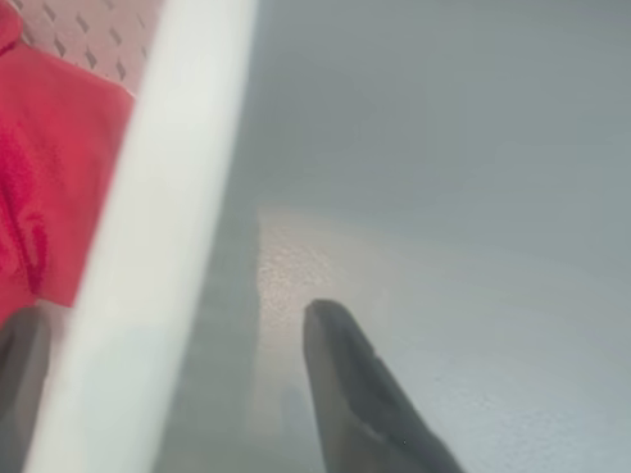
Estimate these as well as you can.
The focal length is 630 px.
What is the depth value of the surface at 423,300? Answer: 18.1 cm
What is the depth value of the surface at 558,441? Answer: 18.0 cm
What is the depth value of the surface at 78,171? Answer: 15.9 cm
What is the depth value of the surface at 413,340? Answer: 18.0 cm
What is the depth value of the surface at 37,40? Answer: 16.9 cm
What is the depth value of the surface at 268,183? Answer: 18.2 cm
